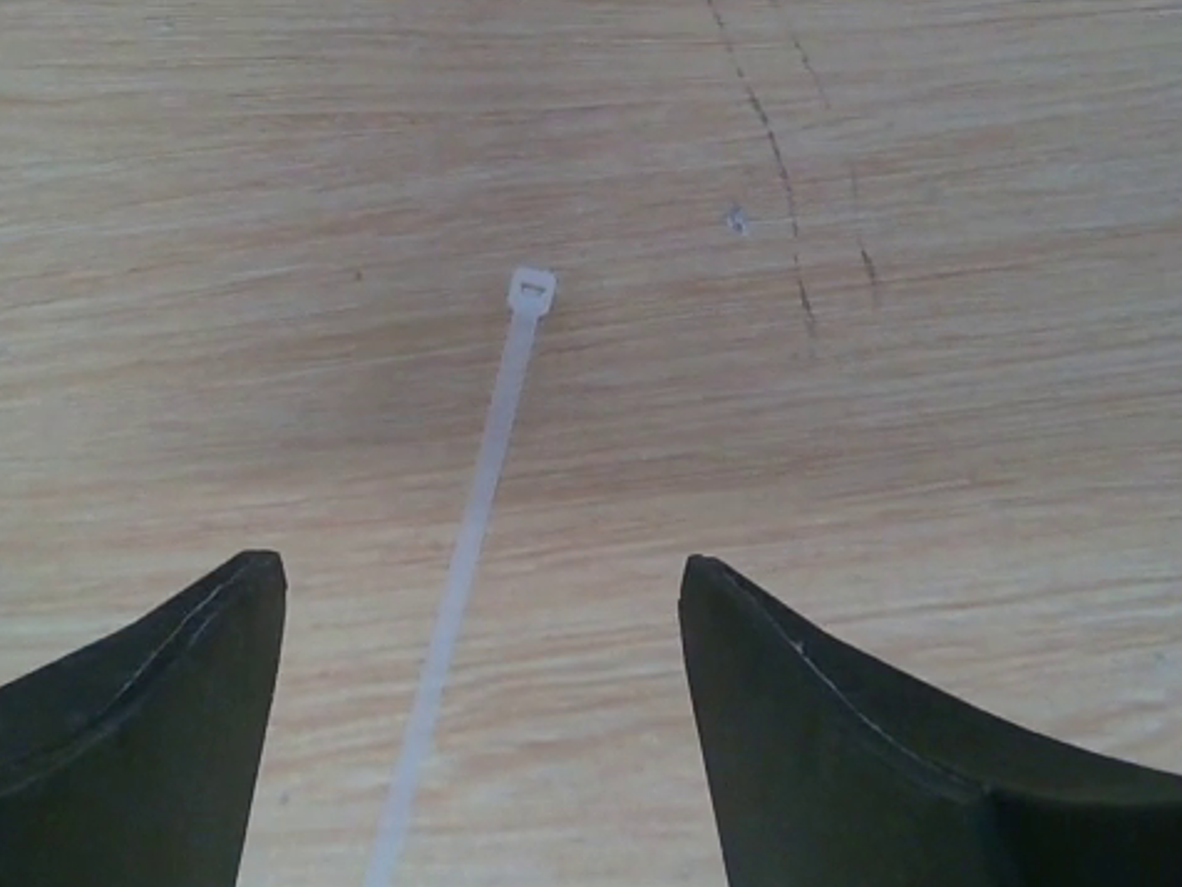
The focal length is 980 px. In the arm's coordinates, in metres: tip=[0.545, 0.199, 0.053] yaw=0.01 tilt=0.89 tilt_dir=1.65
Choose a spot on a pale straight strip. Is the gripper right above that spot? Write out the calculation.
Pale straight strip: at (530, 286)
Spot straight below the gripper: (495, 559)
Offset right in the image ≈ 0.007 m
Offset up in the image ≈ 0.050 m
Image right, in the arm's axes = (cos(yaw), sin(yaw)) = (cos(0.01), sin(0.01)) = (1.000, 0.010)
Image up, in the arm's axes = (-sin(yaw), cos(yaw)) = (-0.010, 1.000)
Move = offset right × image right + offset up × image up = 0.007 × (1.000, 0.010) + 0.050 × (-0.010, 1.000) = (0.007, 0.050) m
Target = tip + move = (0.545, 0.199) + (0.007, 0.050) = (0.552, 0.249) m
Distance to move = √(0.007² + 0.050²) = 0.050 m
Lined up (within 0.02 m)? 0.050 ≥ 0.02, so no
